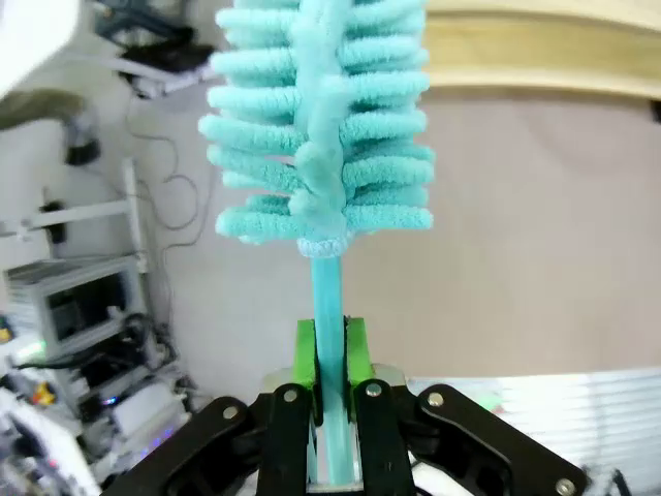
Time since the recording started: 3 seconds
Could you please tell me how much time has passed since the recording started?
3 seconds
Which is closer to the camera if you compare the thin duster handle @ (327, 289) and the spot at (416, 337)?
The thin duster handle @ (327, 289).
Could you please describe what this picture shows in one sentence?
A black robotic gripper with green fingertips is holding a fluffy light-blue duster by its handle, with a cluttered room blurred in the background.
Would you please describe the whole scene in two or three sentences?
A black gripper with bright green pads grasps the handle of a light-blue duster, whose fluffy head reaches the top of the picture. Behind it is a plain, pale surface, with a light wood-coloured curved edge at the upper right. Blurry equipment and cables clutter the left side.
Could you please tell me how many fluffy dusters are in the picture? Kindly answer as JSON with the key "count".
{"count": 1}
